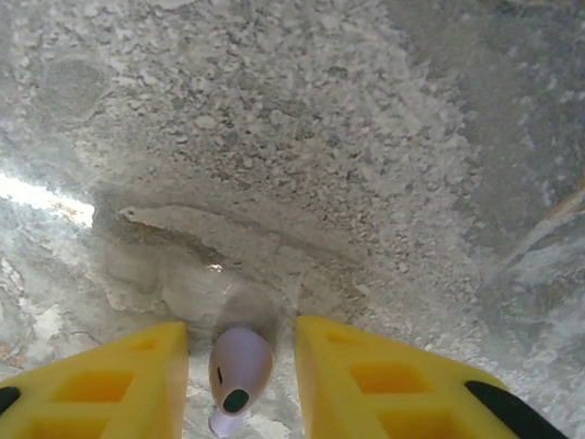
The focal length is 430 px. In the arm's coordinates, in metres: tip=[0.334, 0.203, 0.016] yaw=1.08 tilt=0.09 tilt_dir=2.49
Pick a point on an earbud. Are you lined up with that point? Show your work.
Earbud: pixel (242, 357)
Where the gripper would land: (241, 338)
Offset right in the picture ≈ 0.001 m
Offset up in the picture ≈ 0.000 m
Picture right, in the arm's axes = (cos(yaw), sin(yaw)) = (cos(1.08), sin(1.08)) = (0.471, 0.882)
Picture up, in the arm's axes = (-sin(yaw), cos(yaw)) = (-0.882, 0.471)
Move = offset right × picture right + offset up × picture up = 0.001 × (0.471, 0.882) + 0.000 × (-0.882, 0.471) = (0.000, 0.001) m
New position = tip + move = (0.334, 0.203) + (0.000, 0.001) = (0.334, 0.204) m
Distance to move = √(0.000² + 0.001²) = 0.001 m
Lined up (within 0.02 m)? 0.001 < 0.02, so yes
